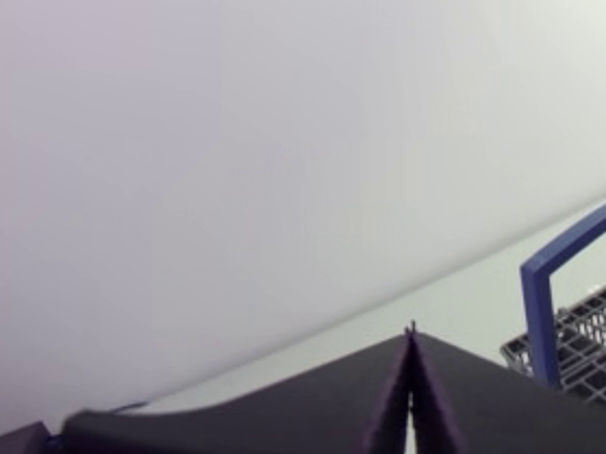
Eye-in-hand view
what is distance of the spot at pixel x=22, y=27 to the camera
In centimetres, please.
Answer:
It's 67.3 cm away.
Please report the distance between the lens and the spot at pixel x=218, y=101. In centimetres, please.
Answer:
Somewhere near 73.7 cm.
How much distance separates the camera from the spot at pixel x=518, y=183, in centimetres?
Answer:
82.1 cm.
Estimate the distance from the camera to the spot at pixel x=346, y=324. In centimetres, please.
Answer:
The camera is 79.6 cm from the spot at pixel x=346, y=324.
